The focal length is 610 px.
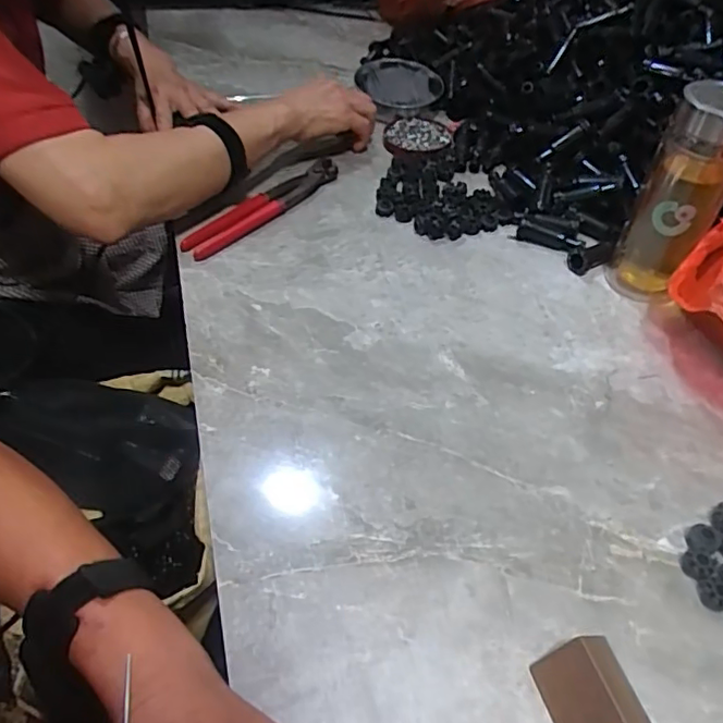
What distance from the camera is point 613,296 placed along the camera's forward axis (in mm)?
568

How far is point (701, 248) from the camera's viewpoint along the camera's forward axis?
0.52 meters

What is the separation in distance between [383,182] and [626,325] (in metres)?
0.30

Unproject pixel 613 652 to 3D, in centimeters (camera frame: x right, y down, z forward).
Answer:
(14.6, 16.9, 35.3)

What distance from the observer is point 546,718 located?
331mm

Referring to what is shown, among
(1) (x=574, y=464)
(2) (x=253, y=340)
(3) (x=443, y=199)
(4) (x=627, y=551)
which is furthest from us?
(3) (x=443, y=199)

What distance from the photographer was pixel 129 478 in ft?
2.39

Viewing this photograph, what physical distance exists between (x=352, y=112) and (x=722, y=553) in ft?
1.82

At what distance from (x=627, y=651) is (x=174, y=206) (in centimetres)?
51.4

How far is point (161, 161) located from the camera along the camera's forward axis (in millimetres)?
560

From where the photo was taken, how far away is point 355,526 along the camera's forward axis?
408 mm

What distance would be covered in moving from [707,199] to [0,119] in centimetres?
58.0

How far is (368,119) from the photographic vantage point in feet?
2.32

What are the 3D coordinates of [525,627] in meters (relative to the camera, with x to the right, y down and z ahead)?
(0.097, 0.158, 0.363)

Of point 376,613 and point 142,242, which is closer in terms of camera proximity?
point 376,613

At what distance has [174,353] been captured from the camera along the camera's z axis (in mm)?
805

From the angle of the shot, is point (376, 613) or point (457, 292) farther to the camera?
point (457, 292)

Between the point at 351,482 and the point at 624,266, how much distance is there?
346 mm

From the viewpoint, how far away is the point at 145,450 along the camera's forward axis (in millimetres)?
734

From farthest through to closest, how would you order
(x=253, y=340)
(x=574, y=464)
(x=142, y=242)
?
(x=142, y=242)
(x=253, y=340)
(x=574, y=464)

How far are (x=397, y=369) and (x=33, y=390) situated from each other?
0.48m

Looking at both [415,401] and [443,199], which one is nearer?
[415,401]

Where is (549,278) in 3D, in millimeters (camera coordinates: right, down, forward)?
(178, -79, 582)
